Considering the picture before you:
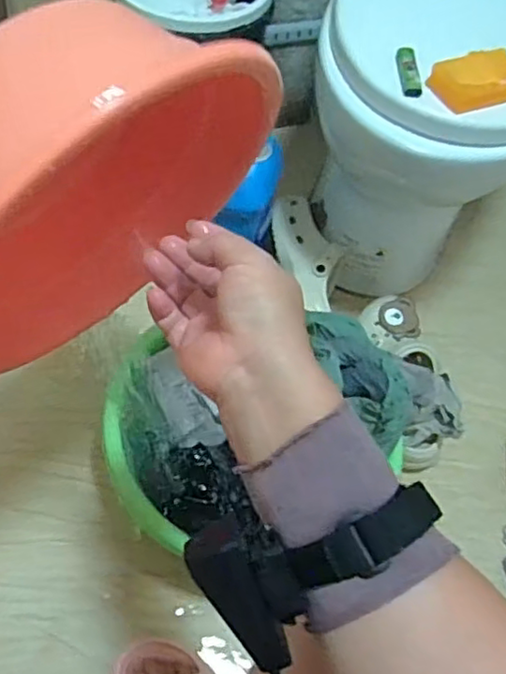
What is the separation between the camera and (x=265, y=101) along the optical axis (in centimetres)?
50.6

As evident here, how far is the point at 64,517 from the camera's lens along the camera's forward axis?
2.730 feet

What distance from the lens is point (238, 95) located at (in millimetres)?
560

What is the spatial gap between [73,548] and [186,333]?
1.735 ft

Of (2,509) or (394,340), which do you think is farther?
(394,340)

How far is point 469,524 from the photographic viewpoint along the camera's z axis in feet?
3.019

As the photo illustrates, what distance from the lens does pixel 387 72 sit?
0.751 metres

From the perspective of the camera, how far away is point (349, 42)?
776mm

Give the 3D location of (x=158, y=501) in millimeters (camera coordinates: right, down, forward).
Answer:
(-111, 190, 735)

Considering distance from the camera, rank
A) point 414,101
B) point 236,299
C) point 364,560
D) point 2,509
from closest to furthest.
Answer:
point 364,560
point 236,299
point 414,101
point 2,509

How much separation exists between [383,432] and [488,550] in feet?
0.903

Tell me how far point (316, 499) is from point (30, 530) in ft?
2.018

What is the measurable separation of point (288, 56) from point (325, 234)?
0.393 metres

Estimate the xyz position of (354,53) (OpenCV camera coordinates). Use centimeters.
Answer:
(12.0, -34.0, 76.4)

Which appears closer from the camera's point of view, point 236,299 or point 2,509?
point 236,299

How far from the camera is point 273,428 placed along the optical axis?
1.071 ft

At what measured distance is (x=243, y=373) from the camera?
33.4cm

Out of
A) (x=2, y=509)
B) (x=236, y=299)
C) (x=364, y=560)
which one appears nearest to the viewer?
(x=364, y=560)

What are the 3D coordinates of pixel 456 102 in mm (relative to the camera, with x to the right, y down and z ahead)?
(218, -254, 699)

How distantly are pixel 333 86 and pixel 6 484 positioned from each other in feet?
2.160

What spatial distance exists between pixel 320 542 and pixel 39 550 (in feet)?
1.990

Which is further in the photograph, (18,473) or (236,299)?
(18,473)

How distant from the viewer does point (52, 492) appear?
2.759 ft
